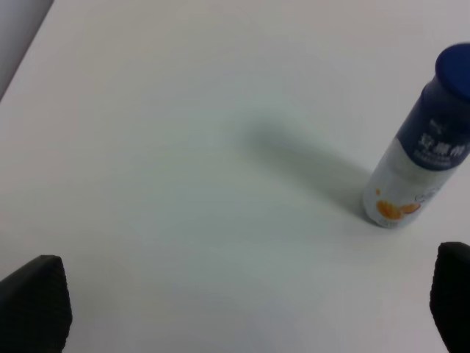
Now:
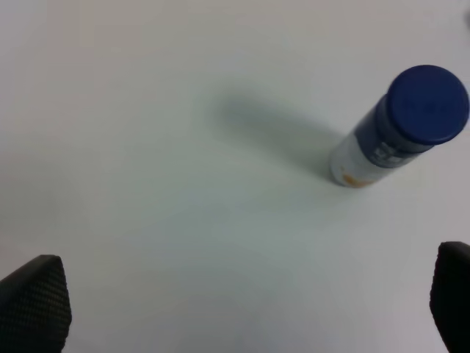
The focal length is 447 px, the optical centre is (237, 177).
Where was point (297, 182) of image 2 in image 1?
[326, 215]
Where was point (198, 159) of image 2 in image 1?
[223, 178]
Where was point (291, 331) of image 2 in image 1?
out of view
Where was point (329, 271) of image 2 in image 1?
[356, 314]
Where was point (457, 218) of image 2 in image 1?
out of view
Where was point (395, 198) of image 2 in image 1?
[434, 245]
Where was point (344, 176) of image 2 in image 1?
[378, 205]
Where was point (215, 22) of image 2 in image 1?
[258, 67]
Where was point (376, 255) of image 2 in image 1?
[412, 304]
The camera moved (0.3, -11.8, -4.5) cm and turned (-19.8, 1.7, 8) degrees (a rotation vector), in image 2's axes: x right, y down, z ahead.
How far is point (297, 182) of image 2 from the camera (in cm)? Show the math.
Match in image 1: (326, 215)
Lens distortion: small
Without the rotation = (326, 215) rotated by (19.8, -1.7, -8) degrees = (309, 46)
Disparity in y = 46 - 182 = -136 px
Pixels from centre = 46 - 177 = -131 px
Depth = (focal length * move down - pixels from centre * move ahead) / disparity = (447 * (-11.8) - (-131) * (-4.5)) / (-136) = (-5274.6 - 589.5) / (-136) = -5864.1 / (-136) = 43.1 cm
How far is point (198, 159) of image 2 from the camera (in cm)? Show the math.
Match in image 1: (223, 178)
Lens distortion: small
Without the rotation = (223, 178) rotated by (19.8, -1.7, -8) degrees = (197, 21)
Disparity in y = 21 - 159 = -138 px
Pixels from centre = 21 - 177 = -156 px
Depth = (focal length * move down - pixels from centre * move ahead) / disparity = (447 * (-11.8) - (-156) * (-4.5)) / (-138) = (-5274.6 - 702) / (-138) = -5976.6 / (-138) = 43.3 cm
